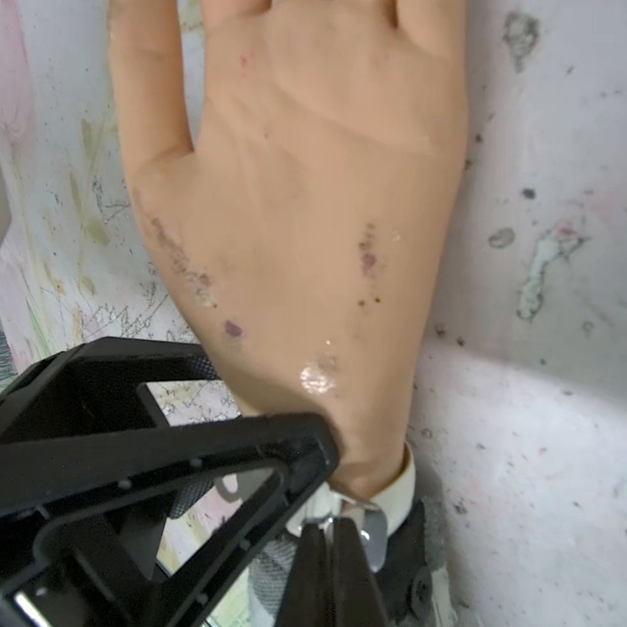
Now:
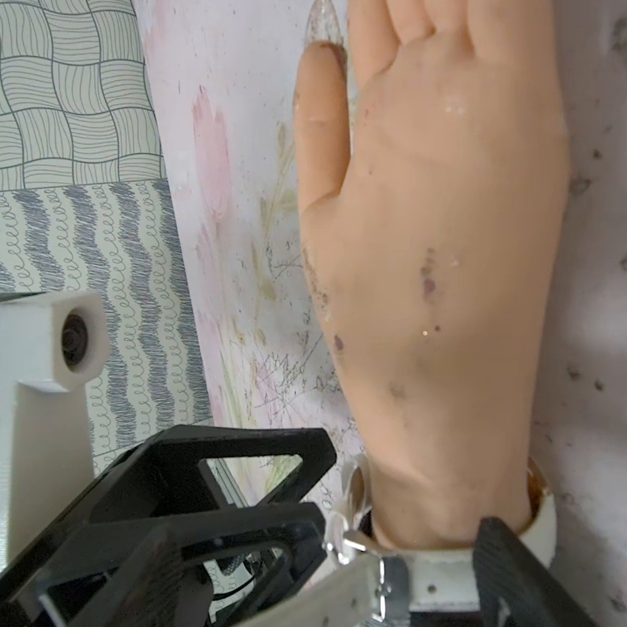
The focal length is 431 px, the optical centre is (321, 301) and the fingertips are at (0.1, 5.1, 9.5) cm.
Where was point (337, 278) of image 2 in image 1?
[225, 255]
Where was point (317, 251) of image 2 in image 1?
[183, 223]
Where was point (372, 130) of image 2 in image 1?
[259, 84]
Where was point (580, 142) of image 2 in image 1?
[466, 124]
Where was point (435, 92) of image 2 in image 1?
[367, 66]
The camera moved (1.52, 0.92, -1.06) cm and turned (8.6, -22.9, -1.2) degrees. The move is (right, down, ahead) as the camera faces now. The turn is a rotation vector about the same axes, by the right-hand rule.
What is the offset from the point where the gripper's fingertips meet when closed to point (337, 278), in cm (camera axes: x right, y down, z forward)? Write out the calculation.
Same point in image 1: (225, 255)
Lens distortion: small
Corrected for the turn = (225, 255) rotated by (-8.6, 22.9, 1.2) degrees = (400, 321)
Parallax in x = 400 − 337 = 63 px
Pixels from centre = 400 − 321 = 79 px
Depth = (focal length × move right − pixels from centre × move ahead) ÷ parallax = (431 × 1.52 − 79 × (-1.06)) ÷ 63 = (655.12 − (-83.74)) ÷ 63 = 738.86 ÷ 63 = 11.7 cm
Right of the camera = (x − centre x) × depth ÷ focal length = (337 − 321) × 11.7 ÷ 431 = 0.4 cm
Down from the camera = (y − centre y) × depth ÷ focal length = (278 − 301) × 11.7 ÷ 431 = -0.6 cm
Offset = (right, down, depth) − fingertips = (0.4, -0.6, 11.7) − (0.1, 5.1, 9.5) = (0.3, -5.7, 2.2) cm
Between the fingers? no
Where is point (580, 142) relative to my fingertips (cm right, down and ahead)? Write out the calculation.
Same point in image 1: (466, 124)
Lens distortion: small
Corrected for the turn = (466, 124) rotated by (-8.6, 22.9, 1.2) degrees = (690, 167)
Parallax in x = 690 − 580 = 110 px
Pixels from centre = 690 − 321 = 369 px
Depth = (focal length × move right − pixels from centre × move ahead) ÷ parallax = (431 × 1.52 − 369 × (-1.06)) ÷ 110 = (655.12 − (-391.14)) ÷ 110 = 1046.26 ÷ 110 = 9.5 cm
Right of the camera ≈ 5.7 cm
Down from the camera ≈ -3.3 cm
Offset = (right, down, depth) − fingertips = (5.7, -3.3, 9.5) − (0.1, 5.1, 9.5) = (5.6, -8.4, 0.0) cm
Between the fingers? no
